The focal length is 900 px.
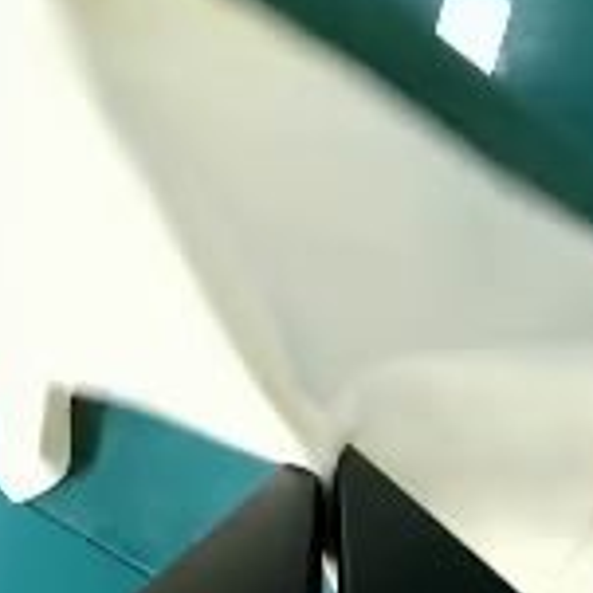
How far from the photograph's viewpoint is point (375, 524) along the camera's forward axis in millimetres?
130

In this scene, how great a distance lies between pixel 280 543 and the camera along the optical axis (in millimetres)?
121

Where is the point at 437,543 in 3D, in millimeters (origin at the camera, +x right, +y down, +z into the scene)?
(19, 34, 122)

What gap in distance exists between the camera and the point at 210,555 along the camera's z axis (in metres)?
0.117

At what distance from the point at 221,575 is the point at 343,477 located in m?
0.042

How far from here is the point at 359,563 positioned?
0.120m

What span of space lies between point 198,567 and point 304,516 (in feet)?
0.074

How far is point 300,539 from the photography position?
0.123 m

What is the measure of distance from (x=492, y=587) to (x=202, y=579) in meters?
0.036

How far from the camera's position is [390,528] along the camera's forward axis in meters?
0.128

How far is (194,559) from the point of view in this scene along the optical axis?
11.5 cm

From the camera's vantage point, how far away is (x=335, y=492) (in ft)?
0.474

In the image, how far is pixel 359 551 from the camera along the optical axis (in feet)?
0.403

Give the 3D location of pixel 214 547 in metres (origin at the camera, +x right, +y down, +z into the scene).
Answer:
(-0.011, 0.034, 0.120)

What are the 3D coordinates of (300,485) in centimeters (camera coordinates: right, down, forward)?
(0.1, 3.1, 14.5)
